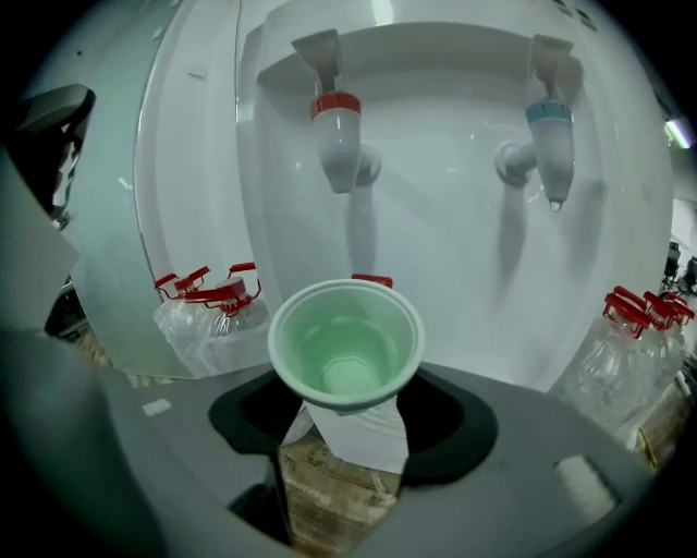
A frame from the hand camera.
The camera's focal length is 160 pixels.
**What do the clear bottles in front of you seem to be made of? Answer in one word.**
Plastic

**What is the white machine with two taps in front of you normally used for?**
Dispensing drinking water

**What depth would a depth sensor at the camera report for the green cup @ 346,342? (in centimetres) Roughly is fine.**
About 10 centimeters

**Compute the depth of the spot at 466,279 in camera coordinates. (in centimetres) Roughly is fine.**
About 11 centimeters

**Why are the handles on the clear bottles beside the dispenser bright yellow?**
The handles on those bottles are red, not yellow.

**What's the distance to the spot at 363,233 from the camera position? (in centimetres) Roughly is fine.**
About 13 centimeters

